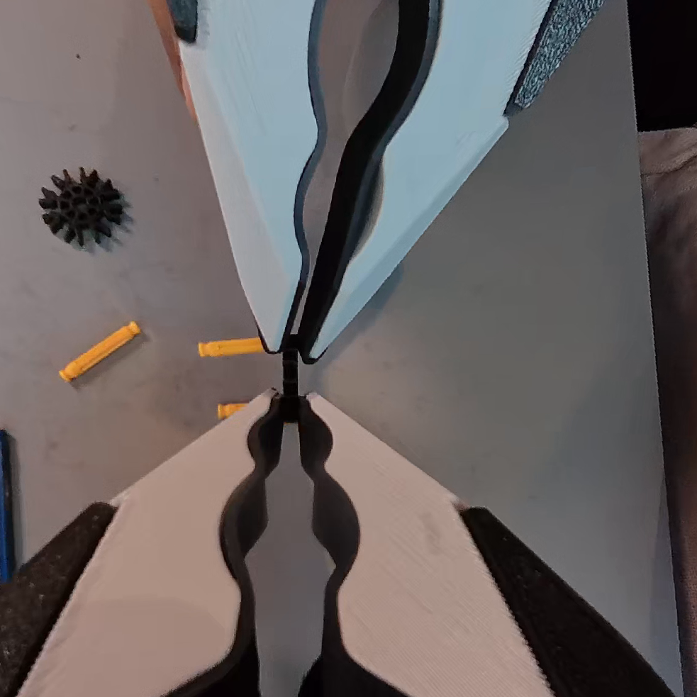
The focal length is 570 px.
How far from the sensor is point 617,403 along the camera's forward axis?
197 mm

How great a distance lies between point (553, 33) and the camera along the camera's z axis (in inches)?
4.69

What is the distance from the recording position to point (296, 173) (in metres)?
0.118

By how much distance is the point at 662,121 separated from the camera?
352mm

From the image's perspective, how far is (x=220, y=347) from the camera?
0.551 feet

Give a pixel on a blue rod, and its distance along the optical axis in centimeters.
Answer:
(1, 503), 13.7 centimeters

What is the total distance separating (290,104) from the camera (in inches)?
4.41

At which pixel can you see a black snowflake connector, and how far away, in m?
(83, 208), 0.172 m

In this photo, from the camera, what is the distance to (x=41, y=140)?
180mm

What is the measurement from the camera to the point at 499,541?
0.088m
